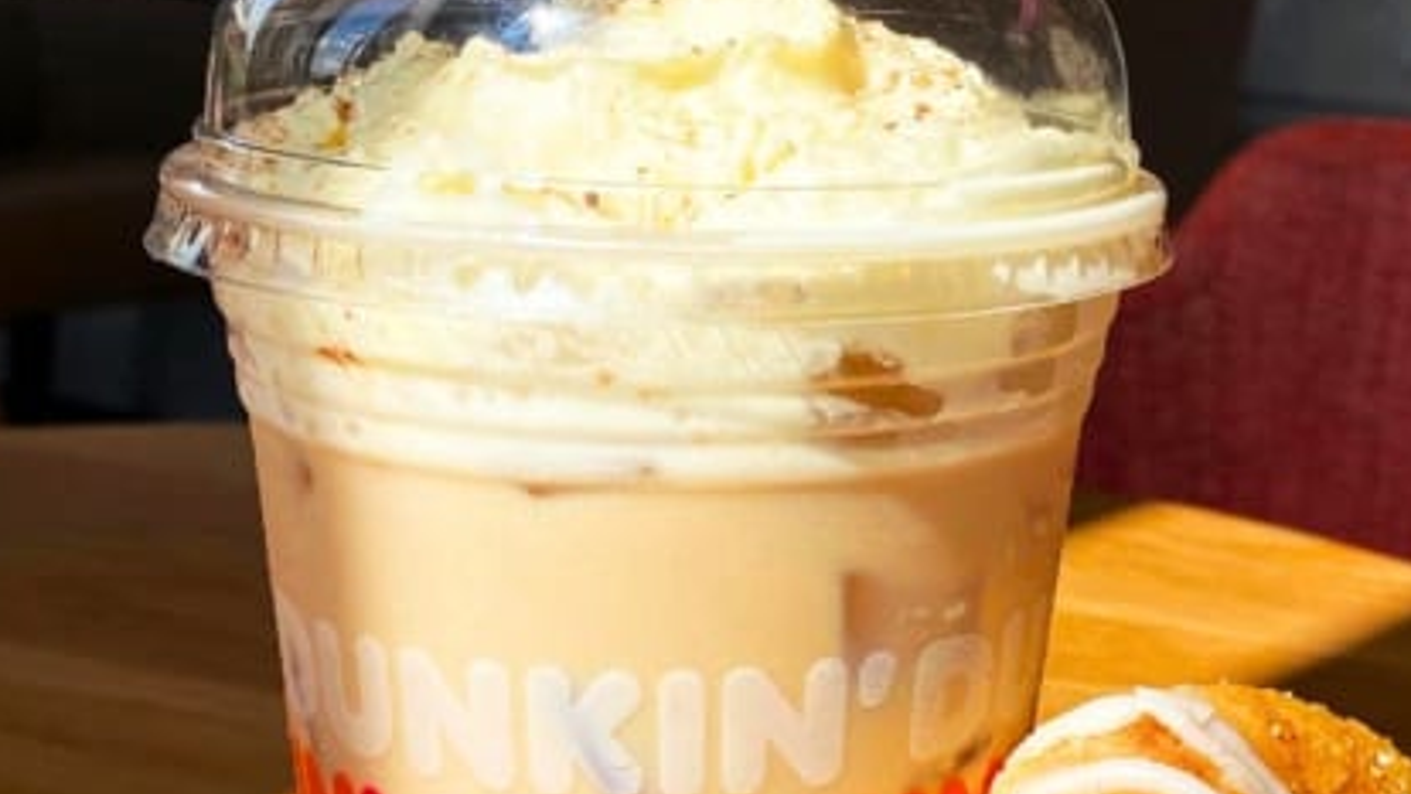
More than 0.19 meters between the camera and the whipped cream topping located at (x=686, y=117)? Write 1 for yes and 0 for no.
1
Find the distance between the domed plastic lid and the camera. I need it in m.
The domed plastic lid is at a depth of 0.376 meters.
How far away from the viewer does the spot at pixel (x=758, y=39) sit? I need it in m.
The spot at pixel (x=758, y=39) lies at roughly 0.377 meters from the camera.
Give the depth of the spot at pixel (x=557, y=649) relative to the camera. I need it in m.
The scene depth at the spot at pixel (x=557, y=649) is 0.373 meters.
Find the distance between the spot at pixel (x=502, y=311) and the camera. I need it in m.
From where the picture was taken, the spot at pixel (x=502, y=311) is about 0.368 meters away.
